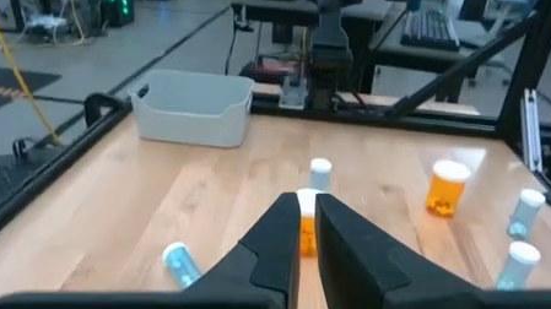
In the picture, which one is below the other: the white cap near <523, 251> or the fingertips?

The white cap near <523, 251>.

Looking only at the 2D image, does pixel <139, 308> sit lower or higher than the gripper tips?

Lower.

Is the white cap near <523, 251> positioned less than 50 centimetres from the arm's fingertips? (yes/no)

Yes.

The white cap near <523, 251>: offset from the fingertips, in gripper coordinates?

Right: 23.6 centimetres; down: 17.7 centimetres; forward: 23.3 centimetres.

